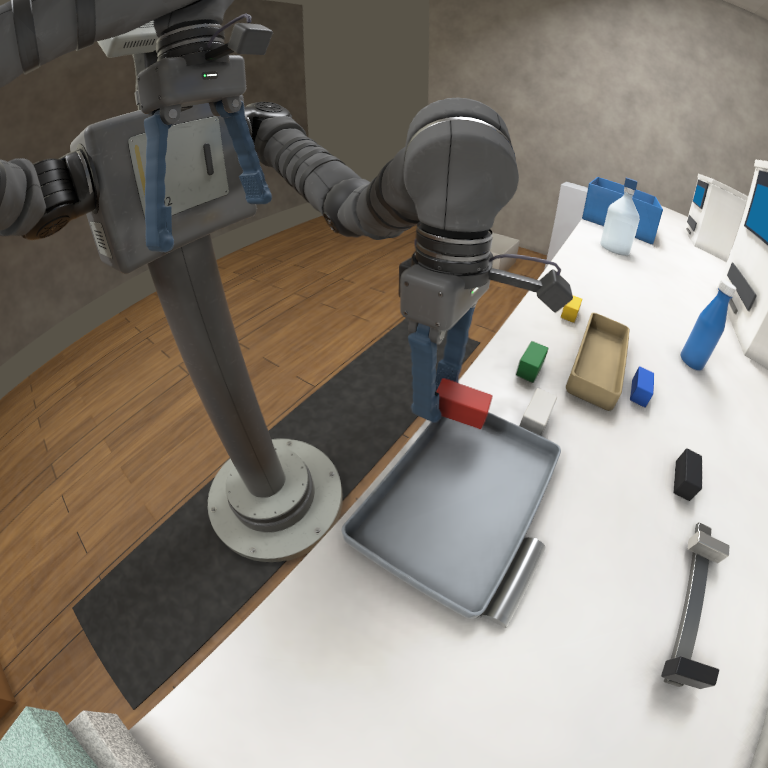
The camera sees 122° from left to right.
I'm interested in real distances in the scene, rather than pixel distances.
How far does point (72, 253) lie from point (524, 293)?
13.400 feet

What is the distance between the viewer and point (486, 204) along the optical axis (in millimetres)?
233

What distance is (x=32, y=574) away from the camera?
88.8cm

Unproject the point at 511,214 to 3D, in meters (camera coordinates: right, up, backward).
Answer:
(1.267, 1.685, -3.150)

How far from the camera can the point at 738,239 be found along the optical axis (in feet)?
2.189

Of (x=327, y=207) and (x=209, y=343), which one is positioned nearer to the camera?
(x=327, y=207)

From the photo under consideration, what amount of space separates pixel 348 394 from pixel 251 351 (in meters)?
0.714

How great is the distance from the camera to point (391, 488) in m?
0.365

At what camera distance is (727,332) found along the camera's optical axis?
2.050 feet

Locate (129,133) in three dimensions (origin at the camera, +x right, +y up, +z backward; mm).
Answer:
(-399, 393, -365)

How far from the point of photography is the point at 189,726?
173 mm

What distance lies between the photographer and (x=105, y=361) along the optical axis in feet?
6.538

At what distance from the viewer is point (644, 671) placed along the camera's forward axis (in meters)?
0.194

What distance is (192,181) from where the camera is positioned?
0.506m

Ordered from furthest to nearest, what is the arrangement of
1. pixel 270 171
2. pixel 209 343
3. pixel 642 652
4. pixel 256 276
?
pixel 270 171, pixel 256 276, pixel 209 343, pixel 642 652

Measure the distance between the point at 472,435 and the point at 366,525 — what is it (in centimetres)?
16.7

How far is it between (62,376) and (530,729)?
301.8cm

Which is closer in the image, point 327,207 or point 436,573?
point 436,573

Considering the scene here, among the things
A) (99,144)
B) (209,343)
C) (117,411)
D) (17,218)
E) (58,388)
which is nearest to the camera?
(17,218)

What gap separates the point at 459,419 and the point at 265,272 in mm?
2855

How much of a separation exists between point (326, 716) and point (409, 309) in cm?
34.6

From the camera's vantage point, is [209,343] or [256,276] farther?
[256,276]

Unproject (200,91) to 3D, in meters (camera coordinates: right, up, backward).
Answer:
(-0.156, 0.249, -0.206)
